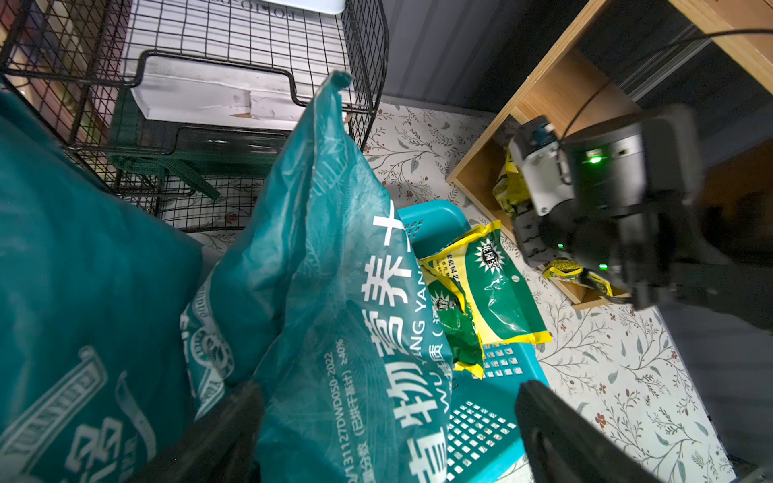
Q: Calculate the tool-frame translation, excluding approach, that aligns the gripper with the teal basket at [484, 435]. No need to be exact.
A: 0.10 metres to the right, then 0.21 metres down
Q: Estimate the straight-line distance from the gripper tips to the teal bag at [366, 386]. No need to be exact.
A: about 0.04 metres
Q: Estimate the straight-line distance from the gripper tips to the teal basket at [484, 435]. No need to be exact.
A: about 0.26 metres
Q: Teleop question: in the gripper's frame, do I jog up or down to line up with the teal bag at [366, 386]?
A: down
